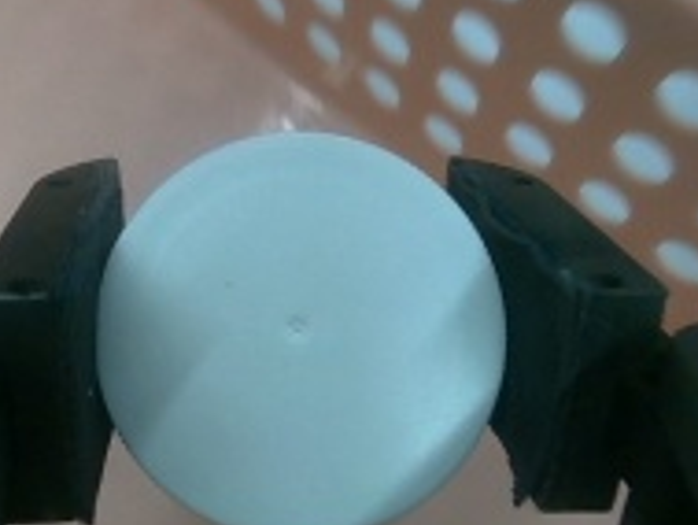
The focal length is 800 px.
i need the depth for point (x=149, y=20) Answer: 187 millimeters.
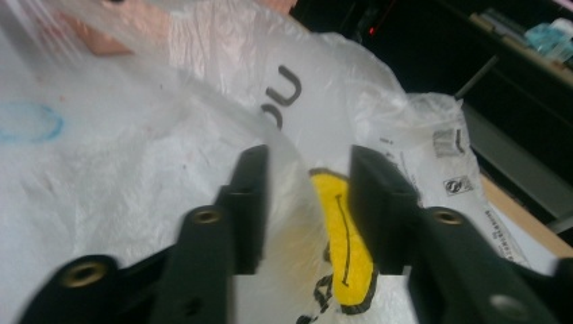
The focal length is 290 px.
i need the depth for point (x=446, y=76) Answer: 1488 millimeters.
